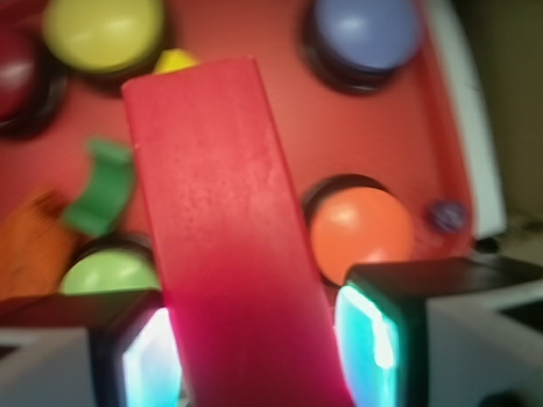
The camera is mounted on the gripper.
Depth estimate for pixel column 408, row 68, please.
23.0 cm
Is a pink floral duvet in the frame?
nope
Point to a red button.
column 11, row 83
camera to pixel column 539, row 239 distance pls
23.7 cm
